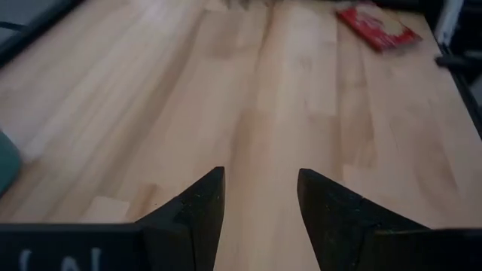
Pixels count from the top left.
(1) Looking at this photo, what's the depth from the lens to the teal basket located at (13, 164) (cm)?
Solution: Approximately 27.3 cm.
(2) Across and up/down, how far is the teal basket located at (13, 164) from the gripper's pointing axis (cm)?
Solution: The gripper should go 26.9 cm to the left and 6.6 cm down.
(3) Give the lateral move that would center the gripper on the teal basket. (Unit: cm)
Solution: Looks like 26.9 cm to the left.
